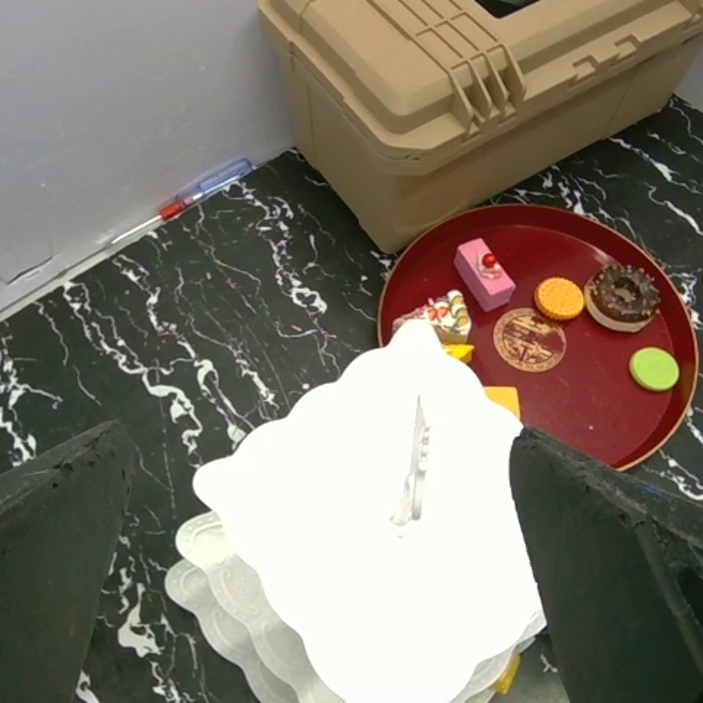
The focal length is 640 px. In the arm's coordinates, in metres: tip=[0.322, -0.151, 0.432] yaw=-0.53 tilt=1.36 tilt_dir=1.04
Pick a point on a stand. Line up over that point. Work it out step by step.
Stand: pixel (363, 542)
Where the gripper would land: (321, 555)
Error right in the picture ≈ 0.020 m
Error up in the picture ≈ 0.006 m
Picture right, in the arm's axes = (cos(yaw), sin(yaw)) = (cos(-0.53), sin(-0.53)) = (0.863, -0.506)
Picture up, in the arm's axes = (-sin(yaw), cos(yaw)) = (0.506, 0.863)
Move = error right · picture right + error up · picture up = 0.020 · (0.863, -0.506) + 0.006 · (0.506, 0.863) = (0.020, -0.005) m
Goal = tip + move = (0.322, -0.151) + (0.020, -0.005) = (0.342, -0.156) m
Distance to move = √(0.020² + (-0.005)²) = 0.021 m
Lined up before moving (within 0.02 m)? 0.021 ≥ 0.02, so no
